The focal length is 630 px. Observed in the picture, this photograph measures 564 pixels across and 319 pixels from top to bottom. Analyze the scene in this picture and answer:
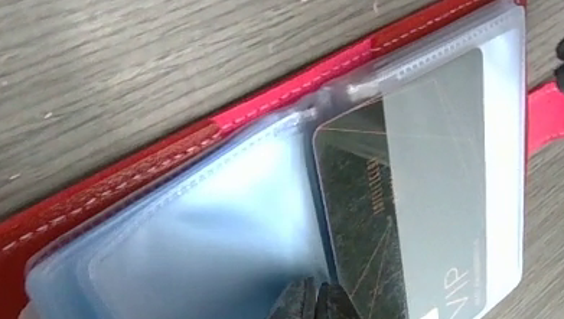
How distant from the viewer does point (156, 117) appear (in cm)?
11.8

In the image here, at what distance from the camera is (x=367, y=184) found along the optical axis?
0.14 m

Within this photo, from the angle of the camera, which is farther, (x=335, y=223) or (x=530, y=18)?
(x=530, y=18)

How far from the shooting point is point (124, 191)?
0.12 metres

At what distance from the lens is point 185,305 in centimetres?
12.2

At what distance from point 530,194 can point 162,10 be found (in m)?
0.15

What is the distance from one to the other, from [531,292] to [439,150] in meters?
0.12

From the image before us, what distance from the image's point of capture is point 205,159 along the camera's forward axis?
122 millimetres

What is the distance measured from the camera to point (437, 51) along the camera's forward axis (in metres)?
0.15

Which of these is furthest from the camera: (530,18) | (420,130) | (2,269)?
(530,18)

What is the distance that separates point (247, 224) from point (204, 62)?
33 mm

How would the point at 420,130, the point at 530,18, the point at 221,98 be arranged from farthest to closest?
1. the point at 530,18
2. the point at 420,130
3. the point at 221,98

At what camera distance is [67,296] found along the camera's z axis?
109 millimetres

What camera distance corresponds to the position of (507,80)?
165mm

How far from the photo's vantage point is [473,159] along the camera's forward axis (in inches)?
6.46

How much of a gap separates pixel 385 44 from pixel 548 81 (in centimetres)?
8.2

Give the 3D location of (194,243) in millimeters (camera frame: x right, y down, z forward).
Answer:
(-17, 16, 121)

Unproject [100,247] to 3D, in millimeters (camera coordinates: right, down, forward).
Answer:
(-32, 16, 110)

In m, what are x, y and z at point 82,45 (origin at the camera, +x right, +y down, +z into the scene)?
(-0.032, -0.018, 0.106)

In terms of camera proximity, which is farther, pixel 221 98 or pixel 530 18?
pixel 530 18

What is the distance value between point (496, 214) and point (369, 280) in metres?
0.05

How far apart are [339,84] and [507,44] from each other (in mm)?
54
